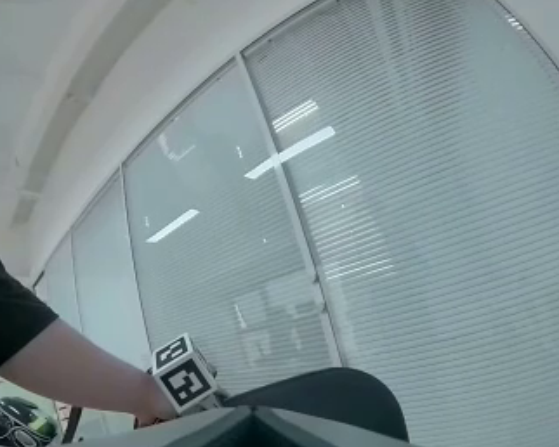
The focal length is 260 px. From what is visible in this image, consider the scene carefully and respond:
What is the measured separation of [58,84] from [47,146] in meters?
1.05

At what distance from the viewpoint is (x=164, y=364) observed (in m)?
0.30

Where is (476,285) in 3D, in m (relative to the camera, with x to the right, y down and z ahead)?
(0.605, 0.161, 0.688)

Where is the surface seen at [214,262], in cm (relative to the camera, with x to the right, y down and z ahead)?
(-31.4, 18.2, 123.0)

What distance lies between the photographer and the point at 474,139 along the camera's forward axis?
76.7 centimetres

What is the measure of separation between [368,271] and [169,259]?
108.9 centimetres

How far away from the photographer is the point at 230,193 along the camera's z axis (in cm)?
125.3

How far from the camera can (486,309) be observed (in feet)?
2.15

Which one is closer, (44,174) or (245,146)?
(245,146)

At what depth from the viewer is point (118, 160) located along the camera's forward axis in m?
1.91

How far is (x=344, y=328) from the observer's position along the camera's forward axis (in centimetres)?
86.2

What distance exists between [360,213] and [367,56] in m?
0.67

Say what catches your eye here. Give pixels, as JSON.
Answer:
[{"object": "curved backrest", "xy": [316, 397]}]

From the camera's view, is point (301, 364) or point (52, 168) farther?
point (52, 168)

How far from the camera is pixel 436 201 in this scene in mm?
799

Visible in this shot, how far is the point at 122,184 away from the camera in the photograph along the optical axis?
1.84 metres

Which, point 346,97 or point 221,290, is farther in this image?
point 221,290

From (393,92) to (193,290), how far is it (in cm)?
125.2
